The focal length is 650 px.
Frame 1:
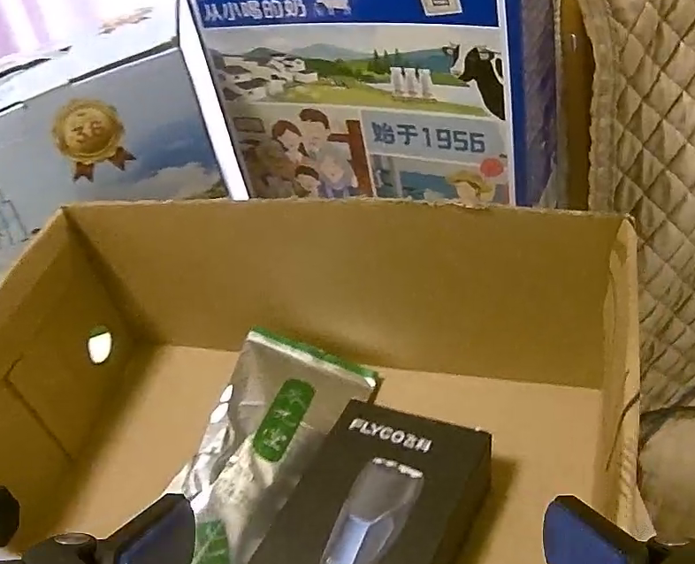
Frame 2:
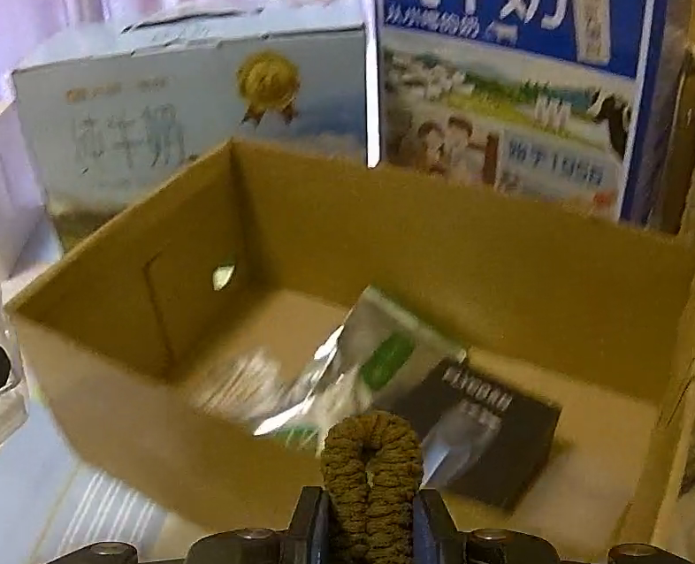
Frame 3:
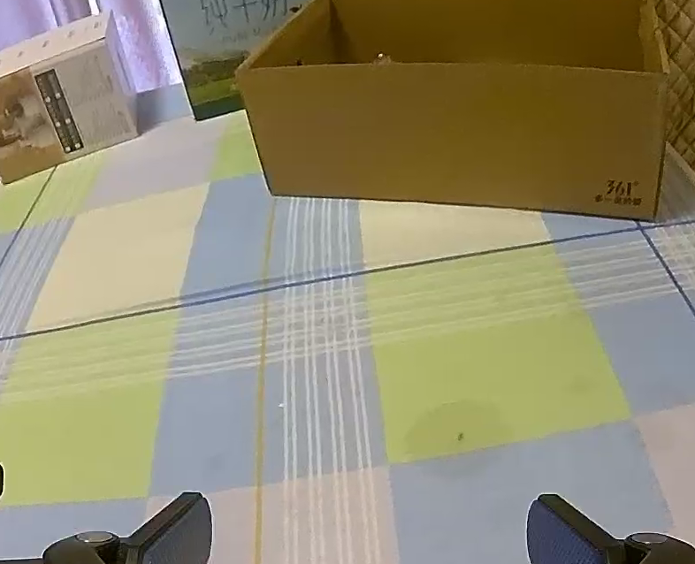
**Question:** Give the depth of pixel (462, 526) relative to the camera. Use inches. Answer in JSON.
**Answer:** {"answer_in": 12.7}

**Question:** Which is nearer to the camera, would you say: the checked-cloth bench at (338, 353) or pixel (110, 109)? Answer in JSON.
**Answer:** {"answer": "checked-cloth bench at (338, 353)"}

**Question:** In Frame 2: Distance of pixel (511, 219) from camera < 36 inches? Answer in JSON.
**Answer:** {"answer": true}

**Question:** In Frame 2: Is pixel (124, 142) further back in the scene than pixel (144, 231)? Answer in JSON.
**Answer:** {"answer": true}

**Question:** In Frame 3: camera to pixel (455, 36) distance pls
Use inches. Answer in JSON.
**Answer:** {"answer_in": 25.3}

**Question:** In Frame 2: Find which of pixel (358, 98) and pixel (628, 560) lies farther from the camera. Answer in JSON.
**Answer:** {"answer": "pixel (358, 98)"}

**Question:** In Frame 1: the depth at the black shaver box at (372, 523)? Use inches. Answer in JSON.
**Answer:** {"answer_in": 11.1}

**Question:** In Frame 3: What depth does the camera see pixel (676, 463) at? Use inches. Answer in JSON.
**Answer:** {"answer_in": 12.8}

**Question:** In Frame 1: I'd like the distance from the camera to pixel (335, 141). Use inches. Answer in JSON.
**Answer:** {"answer_in": 17.2}

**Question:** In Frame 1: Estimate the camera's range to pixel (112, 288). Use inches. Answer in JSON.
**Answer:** {"answer_in": 16.9}

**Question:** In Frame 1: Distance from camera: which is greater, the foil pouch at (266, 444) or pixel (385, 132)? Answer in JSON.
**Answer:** {"answer": "pixel (385, 132)"}

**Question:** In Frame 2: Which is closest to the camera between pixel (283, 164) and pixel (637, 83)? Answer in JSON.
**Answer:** {"answer": "pixel (637, 83)"}

